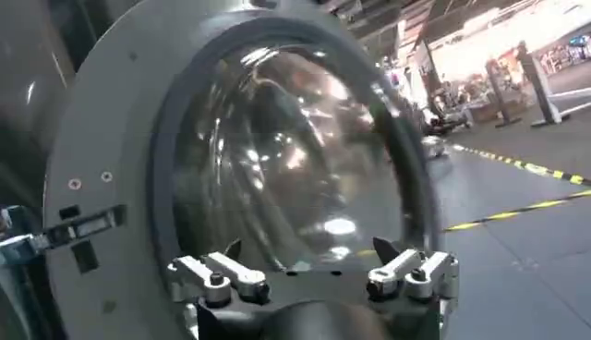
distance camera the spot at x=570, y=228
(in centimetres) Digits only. 118.3
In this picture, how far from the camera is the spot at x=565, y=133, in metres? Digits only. 2.764
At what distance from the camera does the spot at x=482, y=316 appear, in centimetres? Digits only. 89.9
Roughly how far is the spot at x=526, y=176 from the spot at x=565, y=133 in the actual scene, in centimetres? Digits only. 128.1
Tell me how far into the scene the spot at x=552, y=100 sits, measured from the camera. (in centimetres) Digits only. 331.5
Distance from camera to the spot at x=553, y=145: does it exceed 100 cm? yes
